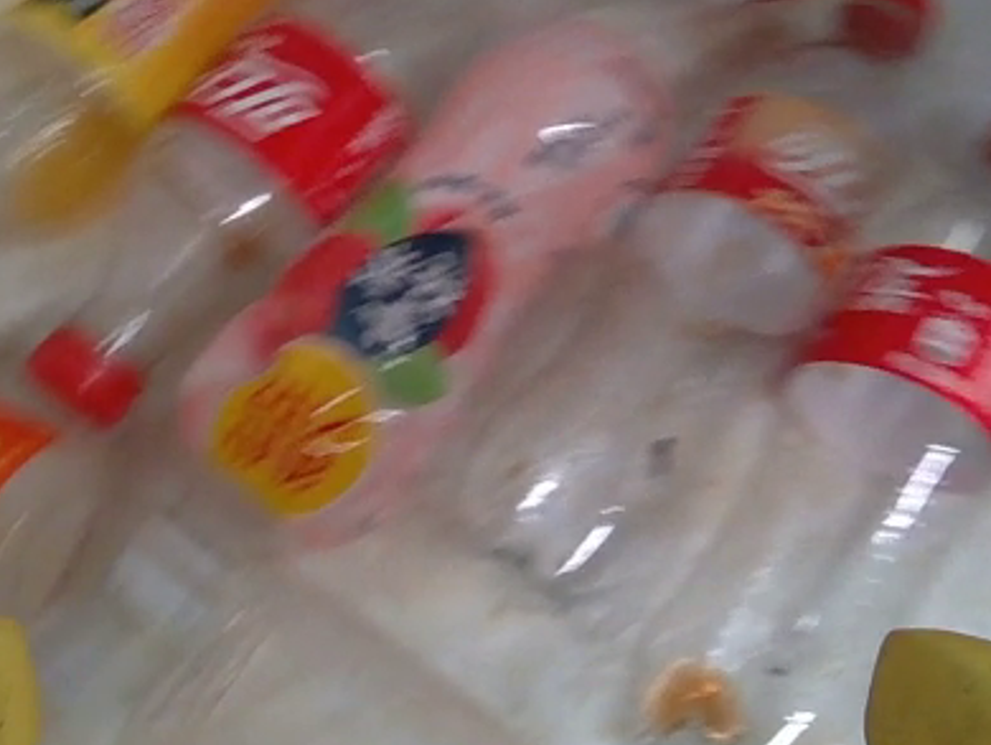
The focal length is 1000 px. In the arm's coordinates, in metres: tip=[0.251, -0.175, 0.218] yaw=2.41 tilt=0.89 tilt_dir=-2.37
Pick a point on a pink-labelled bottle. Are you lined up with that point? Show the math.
Pink-labelled bottle: at (438, 288)
Where the gripper would land if lowered vertically: (385, 733)
Error right in the image: about 0.008 m
Error up in the image: about 0.107 m
Image right, in the arm's axes = (cos(yaw), sin(yaw)) = (cos(2.41), sin(2.41)) = (-0.744, 0.668)
Image up, in the arm's axes = (-sin(yaw), cos(yaw)) = (-0.668, -0.744)
Move = error right * image right + error up * image up = 0.008 * (-0.744, 0.668) + 0.107 * (-0.668, -0.744) = (-0.077, -0.074) m
New position = tip + move = (0.251, -0.175) + (-0.077, -0.074) = (0.174, -0.249) m
Distance to move = sqrt((-0.077)^2 + (-0.074)^2) = 0.107 m
Lined up (within 0.02 m)? 0.107 >= 0.02, so no
